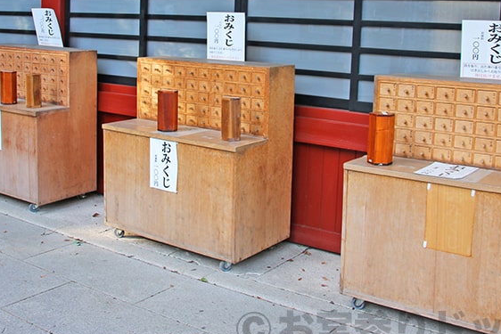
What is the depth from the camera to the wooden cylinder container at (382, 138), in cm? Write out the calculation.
Edge pixels: (382, 112), (379, 165)
True size across the line of sight ≈ 33.5 cm
Size in the image = √((382 - 379)² + (165 - 112)²) = 53 px
Focal length ≈ 590 px
Distance = focal length · true size / size in the image = 590 · 33.5 / 53 = 372.9 cm
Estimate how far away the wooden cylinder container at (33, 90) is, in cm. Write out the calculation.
Edge pixels: (33, 73), (33, 108)
True size across the line of sight ≈ 32.4 cm
Size in the image = 108 - 73 = 35 px
Distance = focal length · true size / size in the image = 590 · 32.4 / 35 = 546.2 cm
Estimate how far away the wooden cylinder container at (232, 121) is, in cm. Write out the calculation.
Edge pixels: (231, 96), (230, 141)
True size across the line of sight ≈ 32.5 cm
Size in the image = √((231 - 230)² + (141 - 96)²) = 45 px
Distance = focal length · true size / size in the image = 590 · 32.5 / 45 = 426.1 cm
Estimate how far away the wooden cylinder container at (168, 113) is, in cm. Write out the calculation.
Edge pixels: (167, 89), (167, 132)
True size across the line of sight ≈ 33.1 cm
Size in the image = 132 - 89 = 43 px
Distance = focal length · true size / size in the image = 590 · 33.1 / 43 = 454.2 cm
